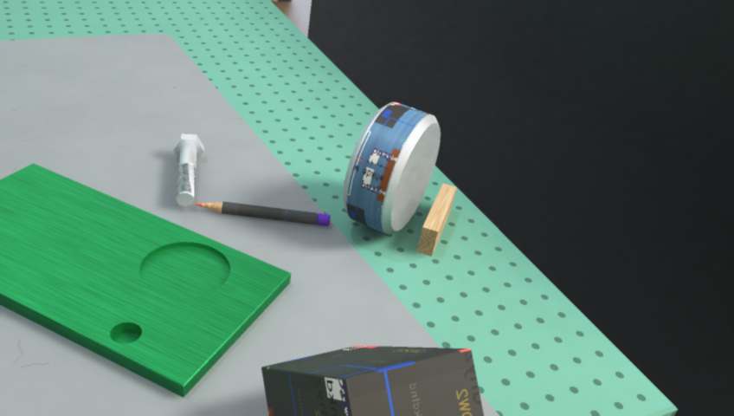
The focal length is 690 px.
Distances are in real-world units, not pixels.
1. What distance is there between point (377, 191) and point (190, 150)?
0.155 m.
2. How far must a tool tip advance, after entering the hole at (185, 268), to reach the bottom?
0.003 m.
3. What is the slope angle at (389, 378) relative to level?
46 degrees.
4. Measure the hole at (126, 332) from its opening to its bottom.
0.007 m.
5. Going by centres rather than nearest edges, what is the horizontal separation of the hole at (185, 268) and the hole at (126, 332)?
0.059 m.
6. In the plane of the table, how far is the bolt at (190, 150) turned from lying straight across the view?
80 degrees.
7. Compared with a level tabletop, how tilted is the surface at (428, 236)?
90 degrees.
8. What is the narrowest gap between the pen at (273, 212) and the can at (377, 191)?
0.013 m.
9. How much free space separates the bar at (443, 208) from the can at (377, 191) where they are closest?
0.009 m.
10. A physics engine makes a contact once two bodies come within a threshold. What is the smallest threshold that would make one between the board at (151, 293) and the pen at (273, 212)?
0.029 m.
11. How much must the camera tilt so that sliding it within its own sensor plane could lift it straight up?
33 degrees.
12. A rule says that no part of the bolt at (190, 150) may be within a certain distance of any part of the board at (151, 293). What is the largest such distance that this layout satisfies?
0.021 m.
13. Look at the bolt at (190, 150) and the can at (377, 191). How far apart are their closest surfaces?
0.100 m.
